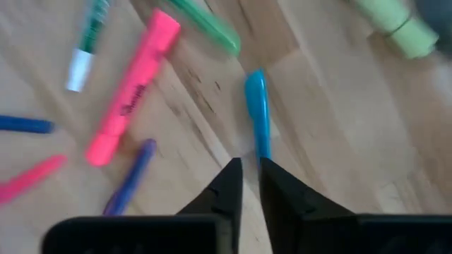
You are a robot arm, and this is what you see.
**Question:** A person stands in front of the camera, facing it. Which of their hands, left or right, is farther from the green marker at (83, 51)?
**Answer:** left

**Question:** Without any mirroring error, which side of the gripper does the pink marker at (164, 27) show up on in the camera image, right or left?
**Answer:** left

**Question:** Someone directly behind the camera, looking where it looks, wants to face the green marker at (83, 51). Should they turn right or left?
**Answer:** left

**Question:** If a crop box centered on the pink marker at (164, 27) were slid until it was centered on the blue marker at (256, 95), would it slide right or left?
**Answer:** right

